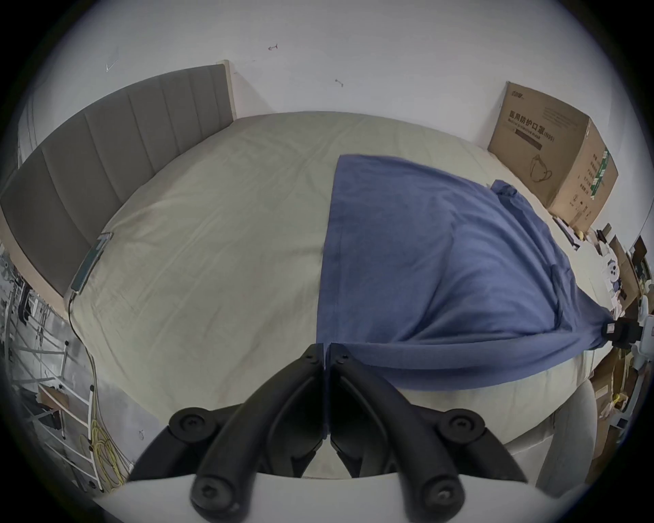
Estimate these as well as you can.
Prompt: Less than 8.6 in from the camera: is that where point [234, 365] is? Return a boolean.
Response: True

Prompt: Which is at less depth: point [182, 336] or point [433, 184]?
Response: Point [182, 336]

Prompt: What's the front-to-back distance from point [355, 219] to point [377, 145], relative to the camera?
Response: Approximately 7.9 in

Prompt: camera to point [320, 292] distance pls
Response: Approximately 7.7 in

Prompt: Report the depth value at point [277, 393].
Response: Approximately 2.4 in

